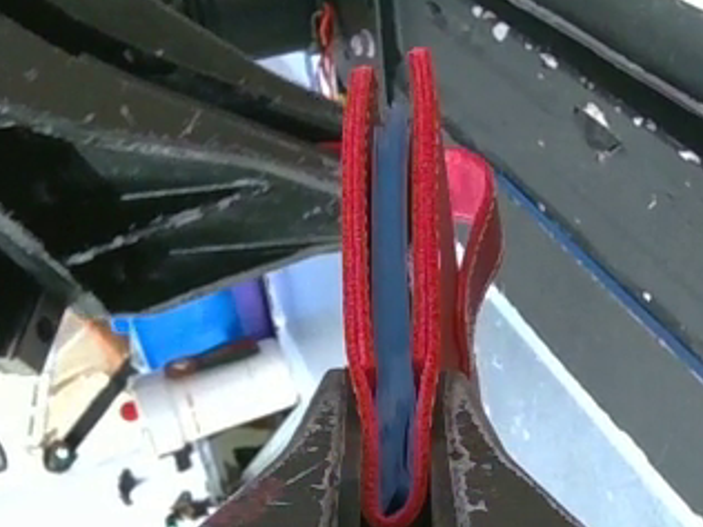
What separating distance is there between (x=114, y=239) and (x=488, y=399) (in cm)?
26.7

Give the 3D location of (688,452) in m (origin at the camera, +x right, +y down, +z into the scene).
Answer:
(0.104, 0.058, 0.289)

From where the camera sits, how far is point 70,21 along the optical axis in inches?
7.47

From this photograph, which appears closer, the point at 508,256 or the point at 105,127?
the point at 105,127

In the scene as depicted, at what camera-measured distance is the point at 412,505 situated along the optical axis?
3.53 inches

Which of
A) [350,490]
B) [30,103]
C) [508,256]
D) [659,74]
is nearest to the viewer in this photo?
[350,490]

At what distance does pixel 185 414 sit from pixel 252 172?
0.81 meters

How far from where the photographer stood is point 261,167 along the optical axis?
0.648 feet

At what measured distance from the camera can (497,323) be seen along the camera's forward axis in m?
0.41

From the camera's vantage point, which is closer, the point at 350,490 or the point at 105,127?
the point at 350,490

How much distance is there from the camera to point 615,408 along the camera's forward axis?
32.8cm

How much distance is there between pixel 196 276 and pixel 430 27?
0.21 metres

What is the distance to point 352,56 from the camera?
18.70 inches

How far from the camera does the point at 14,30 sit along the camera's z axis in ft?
0.59

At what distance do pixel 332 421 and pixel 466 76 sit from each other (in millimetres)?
284

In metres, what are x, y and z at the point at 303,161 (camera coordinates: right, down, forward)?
(-0.009, -0.021, 0.199)

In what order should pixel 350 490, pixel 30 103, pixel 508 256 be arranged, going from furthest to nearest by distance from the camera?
pixel 508 256, pixel 30 103, pixel 350 490

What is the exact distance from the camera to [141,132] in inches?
7.40

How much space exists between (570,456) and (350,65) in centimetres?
22.3

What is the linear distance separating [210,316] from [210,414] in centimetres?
10.4

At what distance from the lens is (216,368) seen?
1004 mm

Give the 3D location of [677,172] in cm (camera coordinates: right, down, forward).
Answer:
(9.1, -2.6, 26.2)
